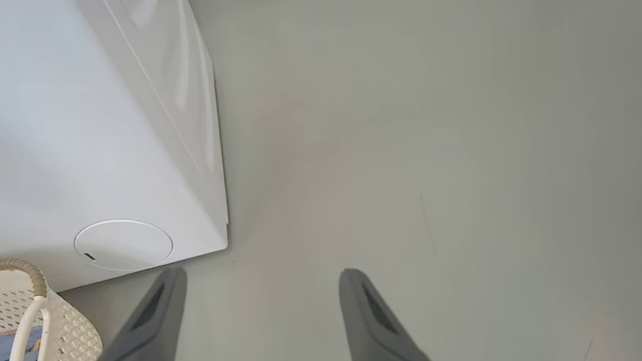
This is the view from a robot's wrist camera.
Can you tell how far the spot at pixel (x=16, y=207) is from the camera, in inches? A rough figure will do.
12
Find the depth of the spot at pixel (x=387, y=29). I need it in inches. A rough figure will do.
25
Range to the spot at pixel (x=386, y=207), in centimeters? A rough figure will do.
44
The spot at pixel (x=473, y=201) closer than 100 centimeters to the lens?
yes
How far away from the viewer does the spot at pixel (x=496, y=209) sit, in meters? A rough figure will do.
0.42
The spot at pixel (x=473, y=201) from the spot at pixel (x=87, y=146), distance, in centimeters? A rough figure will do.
37
